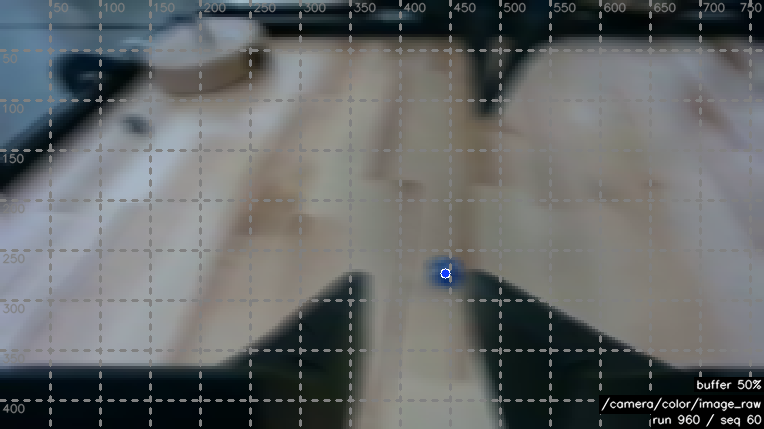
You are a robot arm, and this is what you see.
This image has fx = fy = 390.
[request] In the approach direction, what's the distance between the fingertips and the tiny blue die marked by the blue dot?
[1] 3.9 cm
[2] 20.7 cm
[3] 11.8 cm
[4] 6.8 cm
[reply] 3
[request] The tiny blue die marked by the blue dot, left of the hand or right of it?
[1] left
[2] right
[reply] 2
